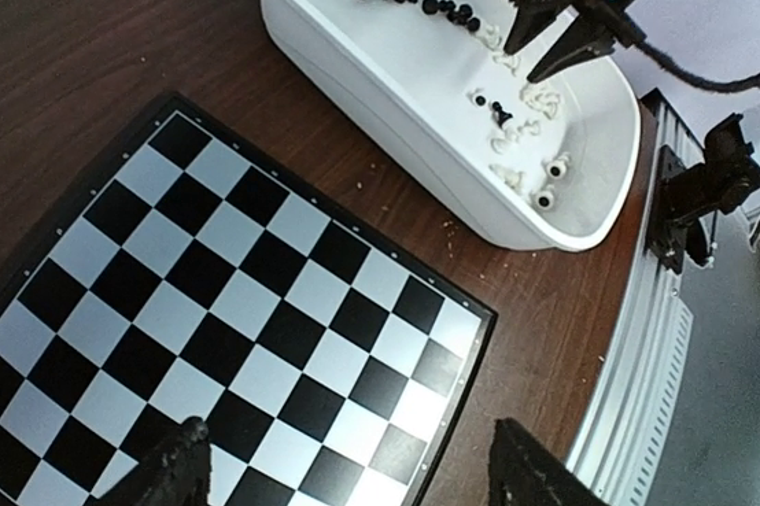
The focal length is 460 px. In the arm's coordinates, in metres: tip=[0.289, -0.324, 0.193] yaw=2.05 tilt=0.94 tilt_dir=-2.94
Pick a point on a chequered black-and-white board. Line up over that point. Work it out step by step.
Chequered black-and-white board: pixel (195, 284)
Spot straight below the gripper: (247, 427)
Error right in the picture ~ -0.036 m
Error up in the picture ~ 0.078 m
Picture right, in the arm's axes = (cos(yaw), sin(yaw)) = (cos(2.05), sin(2.05)) = (-0.461, 0.887)
Picture up, in the arm's axes = (-sin(yaw), cos(yaw)) = (-0.887, -0.461)
Move = error right * picture right + error up * picture up = -0.036 * (-0.461, 0.887) + 0.078 * (-0.887, -0.461) = (-0.053, -0.068) m
Target = tip + move = (0.289, -0.324) + (-0.053, -0.068) = (0.236, -0.392) m
Distance to move = sqrt((-0.053)**2 + (-0.068)**2) = 0.086 m
Lined up already (within 0.02 m)? 0.086 >= 0.02, so no
